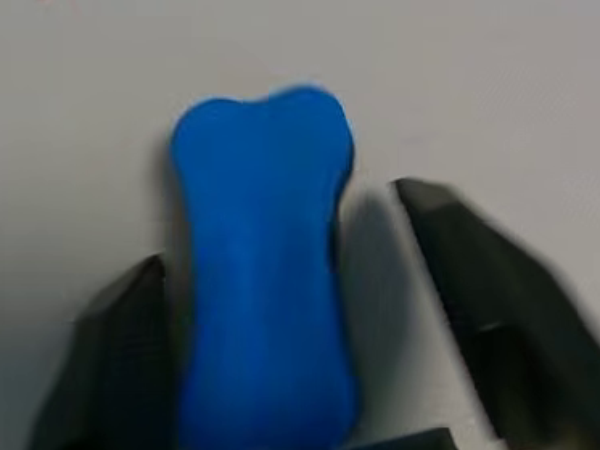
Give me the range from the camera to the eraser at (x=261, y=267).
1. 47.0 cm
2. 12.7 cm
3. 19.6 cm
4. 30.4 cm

2.

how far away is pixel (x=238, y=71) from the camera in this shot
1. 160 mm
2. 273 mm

1.

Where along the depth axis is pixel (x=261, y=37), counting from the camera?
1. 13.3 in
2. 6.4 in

2.

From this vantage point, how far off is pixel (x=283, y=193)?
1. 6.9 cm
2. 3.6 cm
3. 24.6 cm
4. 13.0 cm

4.

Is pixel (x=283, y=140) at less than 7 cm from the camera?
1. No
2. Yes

1.

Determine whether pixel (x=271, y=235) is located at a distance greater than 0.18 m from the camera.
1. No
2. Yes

1.

